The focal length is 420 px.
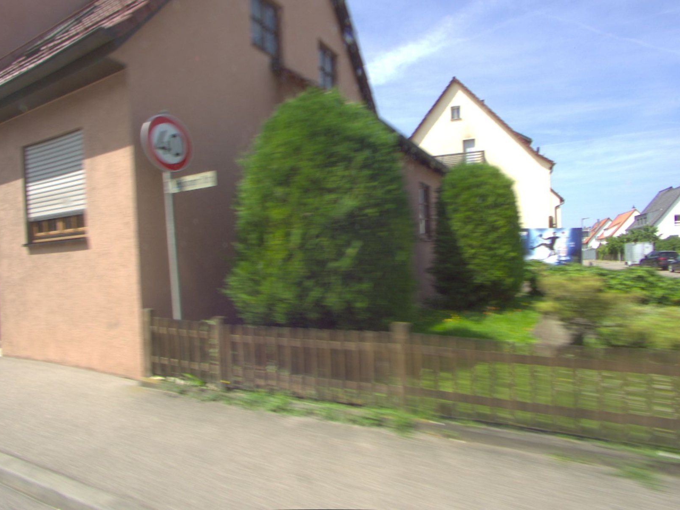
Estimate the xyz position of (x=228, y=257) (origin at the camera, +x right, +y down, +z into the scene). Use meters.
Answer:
(-1.49, 0.04, 5.47)

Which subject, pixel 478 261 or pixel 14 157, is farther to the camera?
pixel 478 261

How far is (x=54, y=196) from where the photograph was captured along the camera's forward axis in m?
5.39

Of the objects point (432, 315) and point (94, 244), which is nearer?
point (94, 244)

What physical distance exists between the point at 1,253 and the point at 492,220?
8.08m

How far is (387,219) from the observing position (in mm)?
4330

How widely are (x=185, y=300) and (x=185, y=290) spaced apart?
0.12 meters

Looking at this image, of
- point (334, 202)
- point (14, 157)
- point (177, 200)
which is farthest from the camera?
point (14, 157)

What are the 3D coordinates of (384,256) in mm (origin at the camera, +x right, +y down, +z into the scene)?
(457, 14, 4348)

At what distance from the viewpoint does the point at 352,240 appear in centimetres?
413

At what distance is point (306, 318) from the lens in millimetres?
4269

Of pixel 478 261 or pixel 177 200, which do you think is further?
pixel 478 261

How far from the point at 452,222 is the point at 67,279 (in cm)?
641

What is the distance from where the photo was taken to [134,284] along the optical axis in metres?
4.59

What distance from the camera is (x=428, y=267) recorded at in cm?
1039

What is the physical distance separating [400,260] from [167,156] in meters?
2.72

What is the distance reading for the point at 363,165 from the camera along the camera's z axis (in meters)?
4.31

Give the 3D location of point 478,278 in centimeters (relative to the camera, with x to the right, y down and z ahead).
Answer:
(258, 42, 790)

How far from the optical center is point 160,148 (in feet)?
14.4

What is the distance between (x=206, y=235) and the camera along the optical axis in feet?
18.1

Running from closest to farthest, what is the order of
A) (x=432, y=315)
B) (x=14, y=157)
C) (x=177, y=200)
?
(x=177, y=200) < (x=14, y=157) < (x=432, y=315)

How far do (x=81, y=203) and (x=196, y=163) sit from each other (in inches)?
62.8

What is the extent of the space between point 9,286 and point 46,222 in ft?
4.18
